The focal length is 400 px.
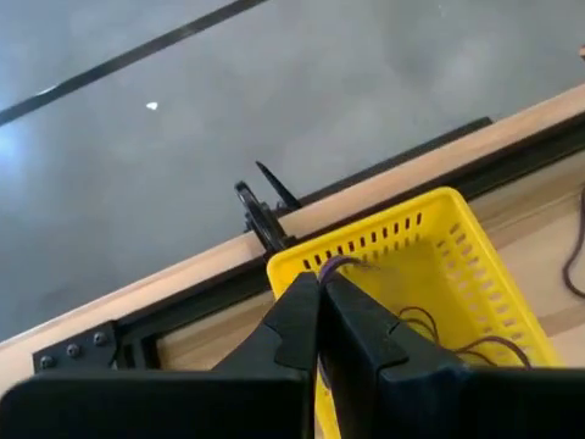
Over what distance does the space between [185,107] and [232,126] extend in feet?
0.700

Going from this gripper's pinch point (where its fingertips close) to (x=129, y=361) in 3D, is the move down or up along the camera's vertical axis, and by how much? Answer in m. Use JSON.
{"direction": "down", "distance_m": 0.071}

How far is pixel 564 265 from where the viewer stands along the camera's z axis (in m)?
0.244

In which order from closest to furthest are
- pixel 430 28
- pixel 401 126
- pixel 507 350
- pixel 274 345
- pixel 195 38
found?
pixel 274 345 → pixel 507 350 → pixel 401 126 → pixel 430 28 → pixel 195 38

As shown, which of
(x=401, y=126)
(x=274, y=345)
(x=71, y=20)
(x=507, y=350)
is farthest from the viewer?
(x=71, y=20)

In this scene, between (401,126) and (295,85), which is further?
(295,85)

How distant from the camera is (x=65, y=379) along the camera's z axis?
0.111ft

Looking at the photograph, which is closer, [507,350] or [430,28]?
[507,350]

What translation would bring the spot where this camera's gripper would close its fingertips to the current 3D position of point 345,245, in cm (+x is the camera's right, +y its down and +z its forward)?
(2.2, -0.5, 11.9)

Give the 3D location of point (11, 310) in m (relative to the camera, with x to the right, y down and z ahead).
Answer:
(-0.938, 0.302, 1.284)

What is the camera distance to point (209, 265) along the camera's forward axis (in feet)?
0.928

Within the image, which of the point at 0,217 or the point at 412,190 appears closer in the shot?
the point at 412,190

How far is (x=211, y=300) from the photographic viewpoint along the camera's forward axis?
26.3 centimetres

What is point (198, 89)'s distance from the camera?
58.37 inches

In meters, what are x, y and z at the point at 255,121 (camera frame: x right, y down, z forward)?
(-0.131, -0.343, 1.382)

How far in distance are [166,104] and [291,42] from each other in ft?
1.727

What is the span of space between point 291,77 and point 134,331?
1.305 meters

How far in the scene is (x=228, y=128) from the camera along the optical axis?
1.390 metres

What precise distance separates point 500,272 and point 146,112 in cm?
150.4

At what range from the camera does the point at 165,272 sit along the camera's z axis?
0.946ft

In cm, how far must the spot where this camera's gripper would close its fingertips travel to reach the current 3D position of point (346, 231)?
11.1

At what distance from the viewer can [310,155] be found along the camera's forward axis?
1.294 m

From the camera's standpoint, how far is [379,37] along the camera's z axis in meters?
1.414

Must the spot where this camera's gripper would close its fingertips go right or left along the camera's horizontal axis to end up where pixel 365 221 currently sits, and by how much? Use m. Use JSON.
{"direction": "right", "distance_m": 0.031}

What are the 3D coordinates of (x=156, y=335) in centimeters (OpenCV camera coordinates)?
(-9.2, 7.9, 26.4)

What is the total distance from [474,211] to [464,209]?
0.063 metres

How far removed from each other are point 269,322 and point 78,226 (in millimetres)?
1478
